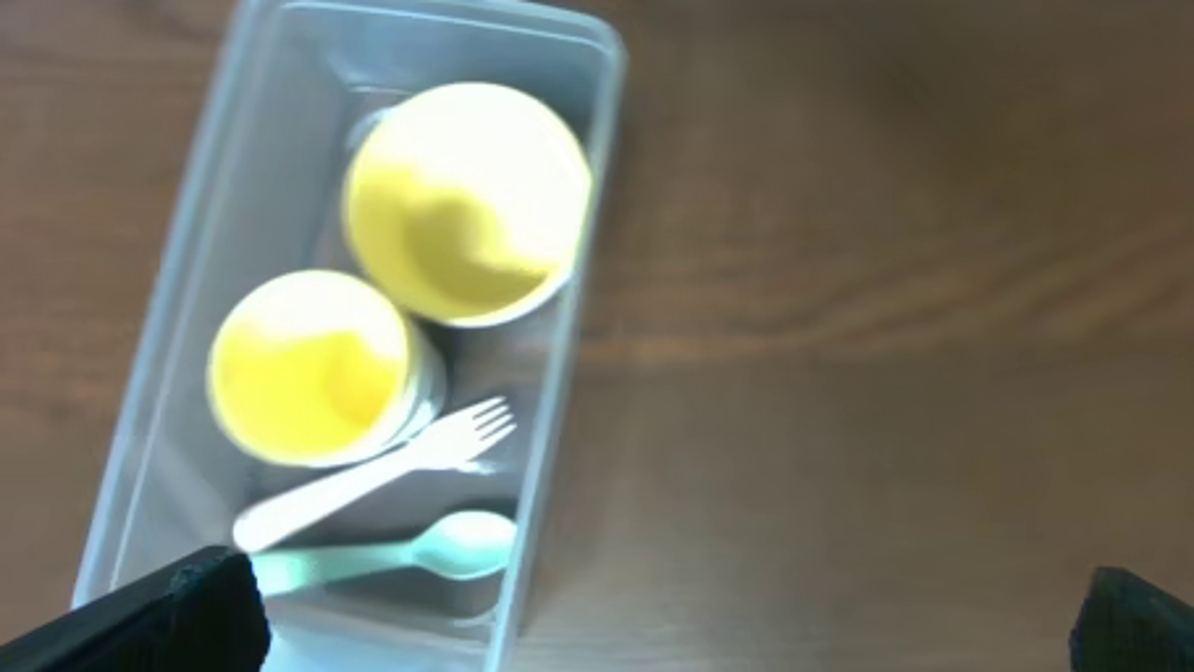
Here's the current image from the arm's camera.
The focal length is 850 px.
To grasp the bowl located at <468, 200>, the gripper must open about 12cm.
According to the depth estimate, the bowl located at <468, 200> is 46cm from the camera.
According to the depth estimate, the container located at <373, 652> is 44cm from the camera.
